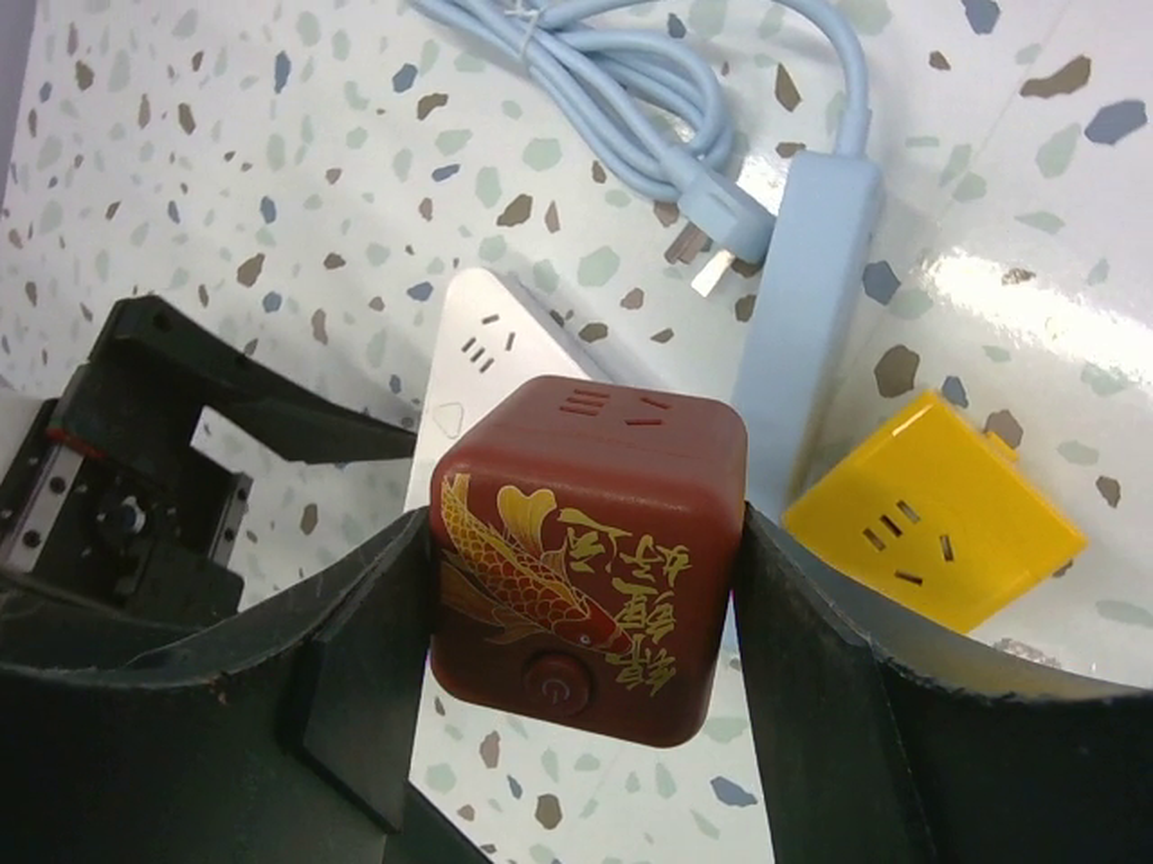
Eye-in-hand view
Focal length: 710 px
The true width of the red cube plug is 54 mm.
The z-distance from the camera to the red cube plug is 123 mm.
